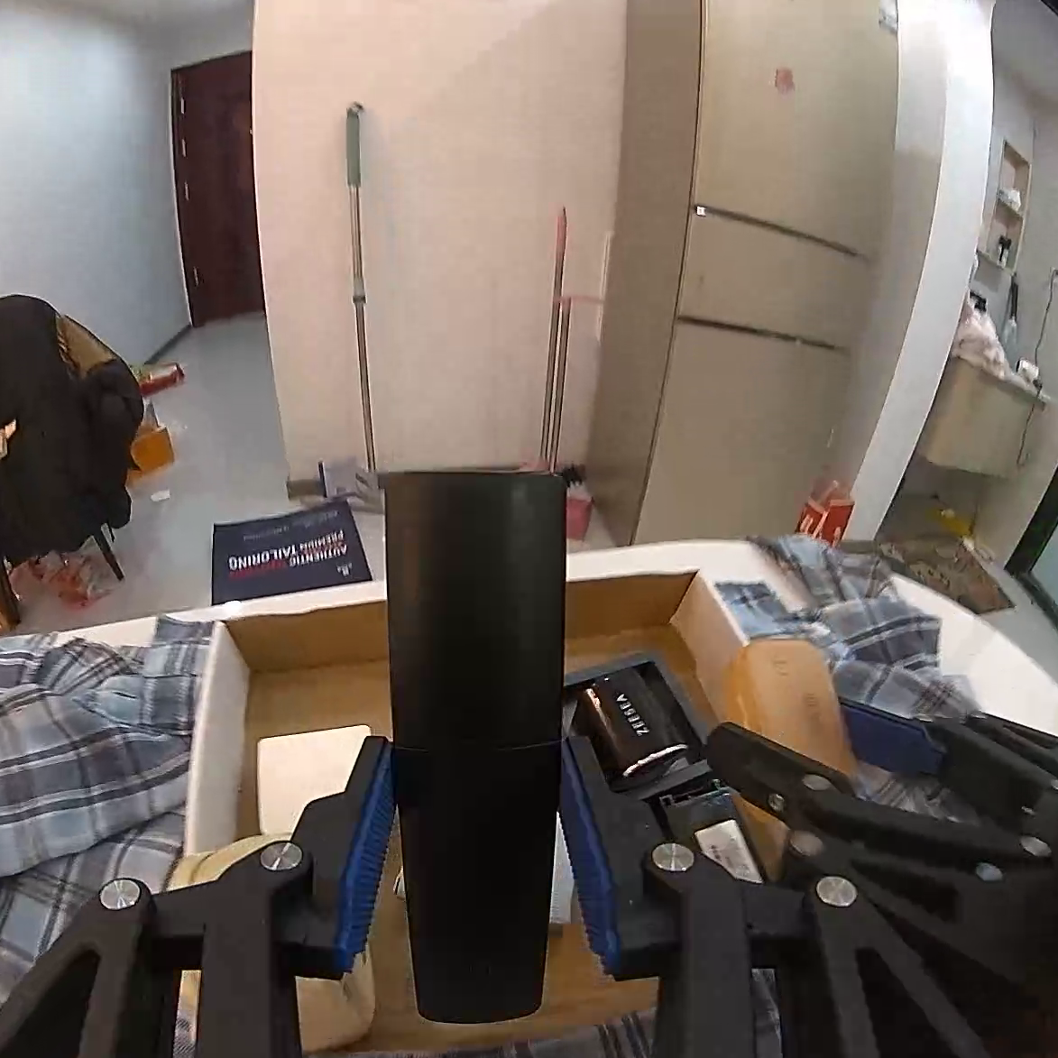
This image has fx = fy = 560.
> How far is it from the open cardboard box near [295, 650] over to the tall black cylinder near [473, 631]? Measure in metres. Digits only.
0.182
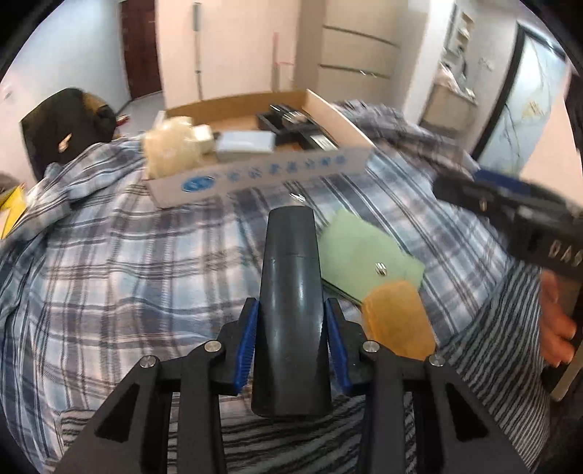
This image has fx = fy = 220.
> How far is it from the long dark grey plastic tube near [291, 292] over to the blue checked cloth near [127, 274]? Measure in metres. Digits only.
0.134
